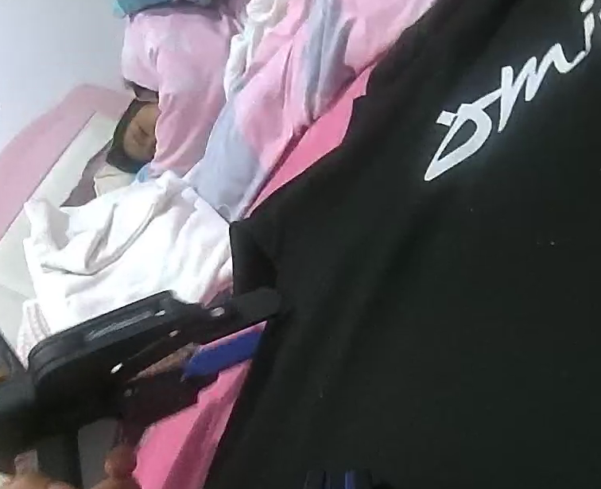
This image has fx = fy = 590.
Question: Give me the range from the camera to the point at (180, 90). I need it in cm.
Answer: 91.8 cm

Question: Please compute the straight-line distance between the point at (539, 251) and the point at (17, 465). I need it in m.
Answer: 0.244 m

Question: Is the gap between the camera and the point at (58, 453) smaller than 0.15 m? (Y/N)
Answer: N

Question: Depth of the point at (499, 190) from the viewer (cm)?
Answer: 20.2 cm

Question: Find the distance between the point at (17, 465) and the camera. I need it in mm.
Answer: 247 mm

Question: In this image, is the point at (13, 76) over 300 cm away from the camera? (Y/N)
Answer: N

